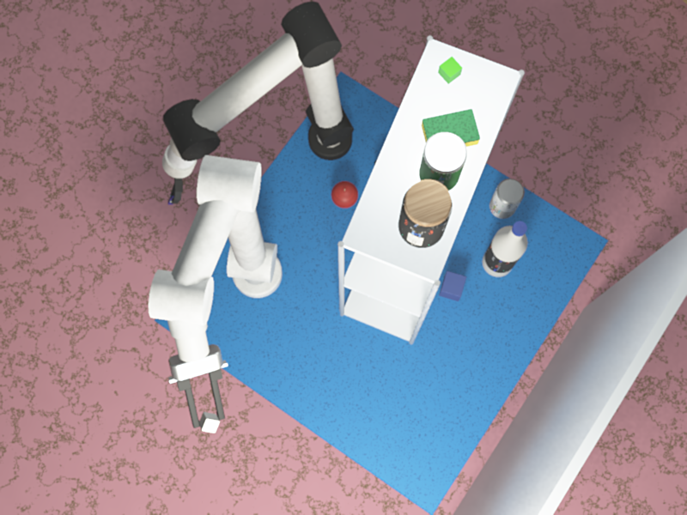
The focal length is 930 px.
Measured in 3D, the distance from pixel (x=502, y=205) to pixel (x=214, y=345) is 0.82 m.
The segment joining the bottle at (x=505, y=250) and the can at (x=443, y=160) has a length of 0.59 m.
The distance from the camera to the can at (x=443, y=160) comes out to 1.55 m.
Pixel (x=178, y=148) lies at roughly 1.86 m from the camera.
